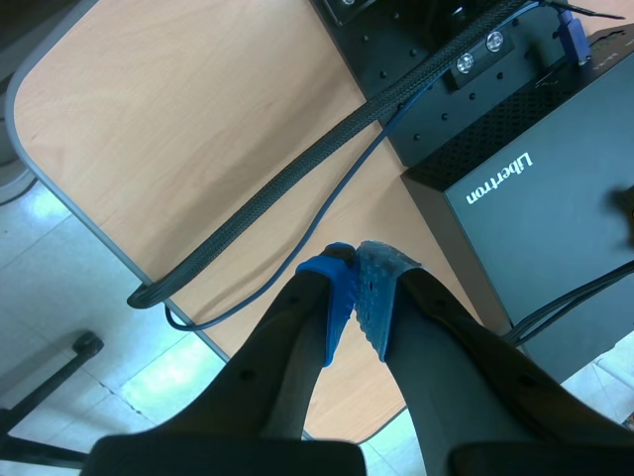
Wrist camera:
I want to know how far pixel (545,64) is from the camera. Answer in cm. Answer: It's roughly 34.0 centimetres from the lens.
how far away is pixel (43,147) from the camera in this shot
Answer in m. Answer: It's about 0.283 metres away.
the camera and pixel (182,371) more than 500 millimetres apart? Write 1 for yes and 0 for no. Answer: 1
